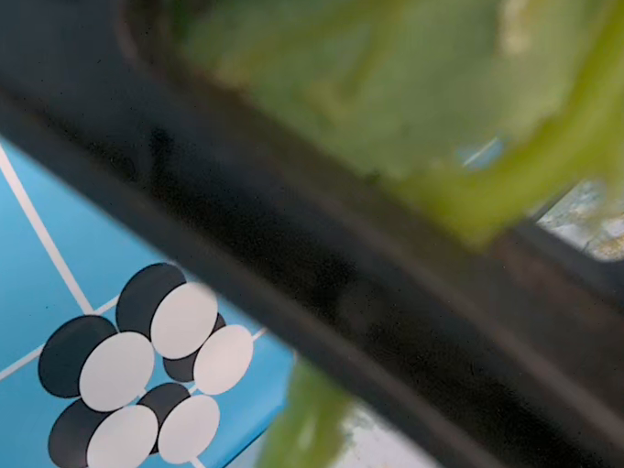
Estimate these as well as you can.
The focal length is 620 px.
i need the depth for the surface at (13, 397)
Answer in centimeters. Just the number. 35
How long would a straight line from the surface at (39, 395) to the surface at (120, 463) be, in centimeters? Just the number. 10
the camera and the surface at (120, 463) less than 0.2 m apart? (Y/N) N
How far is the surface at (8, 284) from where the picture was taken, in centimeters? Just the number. 33
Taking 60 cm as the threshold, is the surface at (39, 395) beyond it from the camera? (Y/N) N
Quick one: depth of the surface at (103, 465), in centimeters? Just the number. 43
